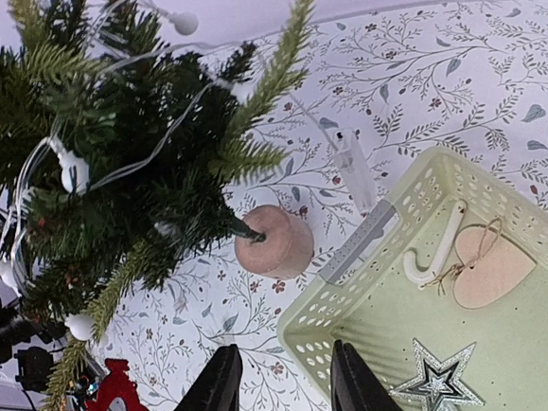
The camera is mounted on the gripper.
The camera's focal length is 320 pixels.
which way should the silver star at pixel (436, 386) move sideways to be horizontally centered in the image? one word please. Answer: left
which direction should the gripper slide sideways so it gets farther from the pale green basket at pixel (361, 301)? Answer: left
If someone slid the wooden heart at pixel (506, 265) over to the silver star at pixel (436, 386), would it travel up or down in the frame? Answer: down
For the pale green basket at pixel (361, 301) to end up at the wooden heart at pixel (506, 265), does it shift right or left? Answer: right
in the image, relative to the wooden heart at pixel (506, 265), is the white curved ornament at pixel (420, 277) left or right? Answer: left
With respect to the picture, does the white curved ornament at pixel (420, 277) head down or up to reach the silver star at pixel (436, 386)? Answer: down
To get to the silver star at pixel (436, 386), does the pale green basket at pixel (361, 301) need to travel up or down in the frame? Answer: down
